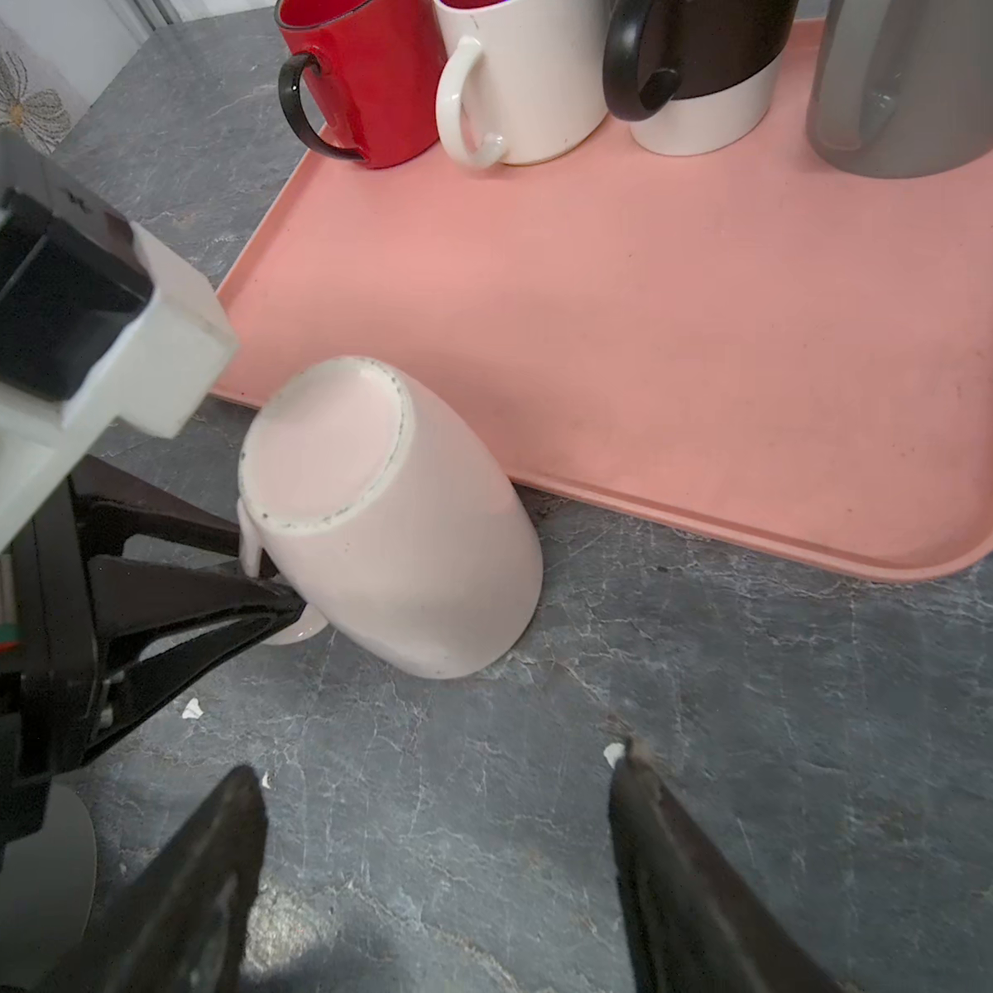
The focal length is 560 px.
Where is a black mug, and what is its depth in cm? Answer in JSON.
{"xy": [689, 53], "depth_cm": 24.0}
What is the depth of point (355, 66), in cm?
30.8
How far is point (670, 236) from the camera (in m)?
0.27
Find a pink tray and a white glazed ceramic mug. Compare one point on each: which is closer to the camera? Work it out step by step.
Pink tray: at (728, 342), depth ≈ 23.5 cm
White glazed ceramic mug: at (381, 505), depth ≈ 14.1 cm
Depths: 14.1 < 23.5
Answer: white glazed ceramic mug
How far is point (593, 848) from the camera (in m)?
0.18
